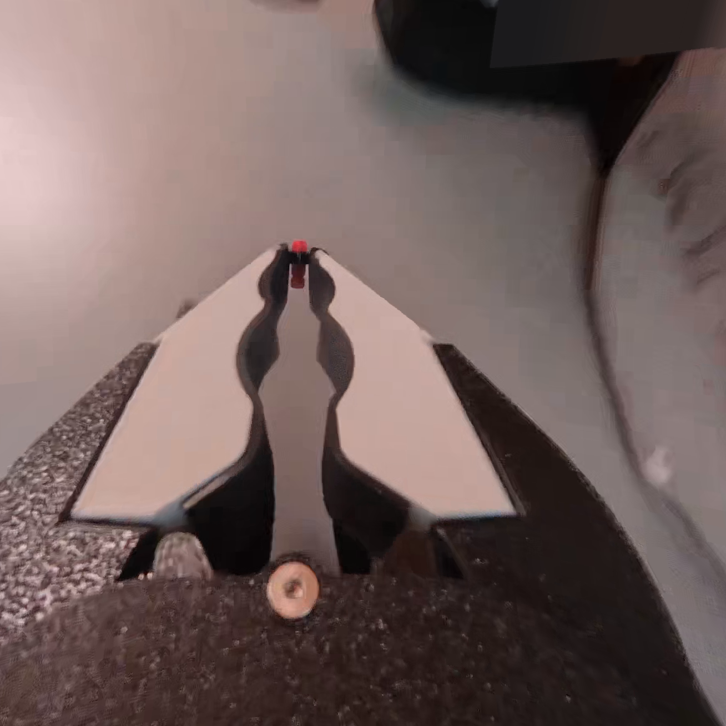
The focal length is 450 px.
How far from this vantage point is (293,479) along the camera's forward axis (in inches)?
6.80

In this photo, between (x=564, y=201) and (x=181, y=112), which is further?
(x=564, y=201)

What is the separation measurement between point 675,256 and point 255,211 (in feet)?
0.640

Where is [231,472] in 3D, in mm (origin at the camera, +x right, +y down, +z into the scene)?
(-21, 16, 70)

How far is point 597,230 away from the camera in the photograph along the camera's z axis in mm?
269

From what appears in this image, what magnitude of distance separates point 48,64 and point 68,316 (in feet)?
0.520

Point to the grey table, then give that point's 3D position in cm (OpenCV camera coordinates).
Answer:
[65,201], at (-13.8, -7.5, 18.3)

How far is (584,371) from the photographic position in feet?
0.759

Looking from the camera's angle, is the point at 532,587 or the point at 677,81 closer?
the point at 532,587

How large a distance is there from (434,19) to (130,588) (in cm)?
33.7

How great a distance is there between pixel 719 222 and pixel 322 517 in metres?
0.203

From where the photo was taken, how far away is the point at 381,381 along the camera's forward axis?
0.292ft

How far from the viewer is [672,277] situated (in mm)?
215

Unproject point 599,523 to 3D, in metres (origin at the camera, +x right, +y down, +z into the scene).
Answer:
(0.032, 0.021, 0.071)

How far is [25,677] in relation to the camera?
4.6 centimetres

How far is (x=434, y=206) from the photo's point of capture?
0.245m

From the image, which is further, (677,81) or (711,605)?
(677,81)

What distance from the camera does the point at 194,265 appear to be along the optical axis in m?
0.191
